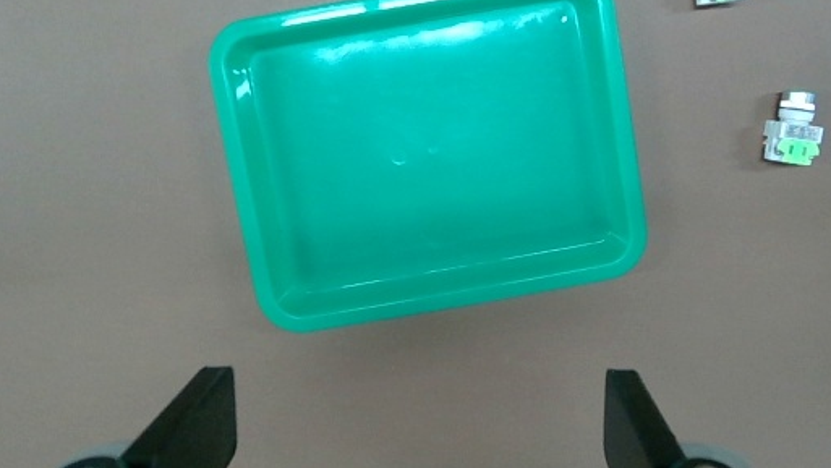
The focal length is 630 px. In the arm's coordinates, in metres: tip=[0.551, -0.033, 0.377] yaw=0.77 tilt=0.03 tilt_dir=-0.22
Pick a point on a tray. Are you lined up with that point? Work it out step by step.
Tray: at (430, 140)
Going straight down, the gripper lands at: (442, 166)
Error right in the image ≈ -0.010 m
Error up in the image ≈ 0.023 m
Image right, in the arm's axes = (cos(yaw), sin(yaw)) = (cos(0.77), sin(0.77)) = (0.718, 0.696)
Image up, in the arm's axes = (-sin(yaw), cos(yaw)) = (-0.696, 0.718)
Move = error right × image right + error up × image up = -0.010 × (0.718, 0.696) + 0.023 × (-0.696, 0.718) = (-0.023, 0.010) m
Goal = tip + move = (0.551, -0.033) + (-0.023, 0.010) = (0.528, -0.023) m
Distance to move = √((-0.023)² + 0.010²) = 0.025 m
Lined up (within 0.02 m)? 0.025 ≥ 0.02, so no
